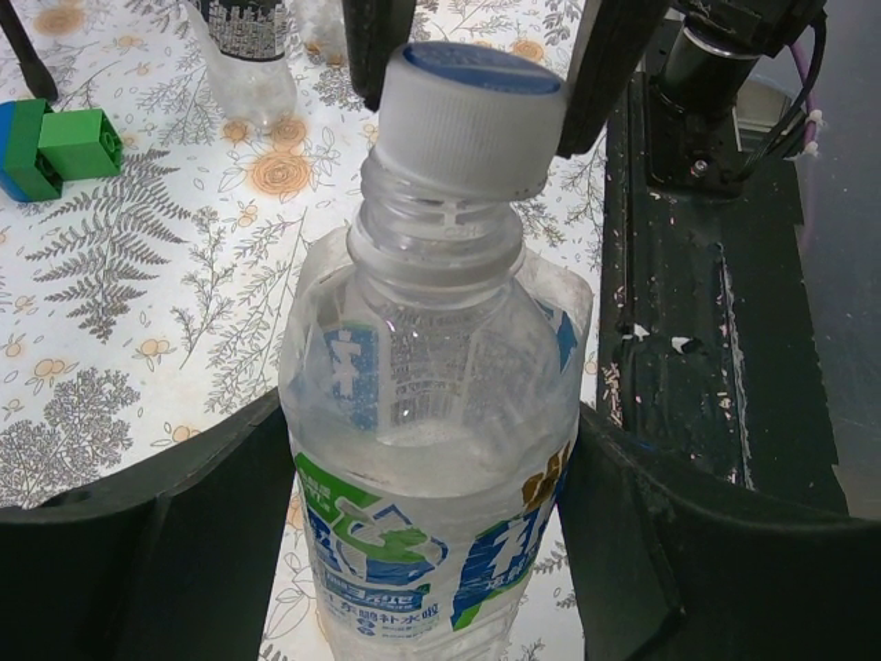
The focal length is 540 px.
xyz of the bottle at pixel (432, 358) relative to the camera, in millimeters, axes x right, y down, z forward.
Answer:
(1, 4, 102)
